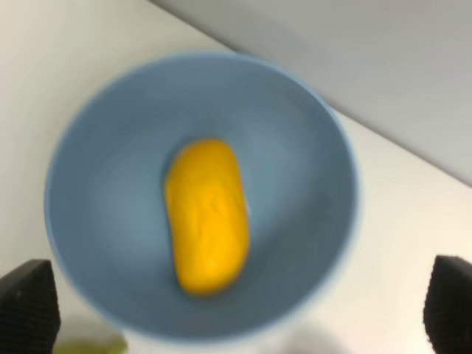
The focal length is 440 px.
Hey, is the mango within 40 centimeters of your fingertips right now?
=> Yes
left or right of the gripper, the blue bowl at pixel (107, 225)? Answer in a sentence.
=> For the blue bowl, it's left.
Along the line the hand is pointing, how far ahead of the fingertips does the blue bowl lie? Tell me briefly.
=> Still 19.7 centimeters.
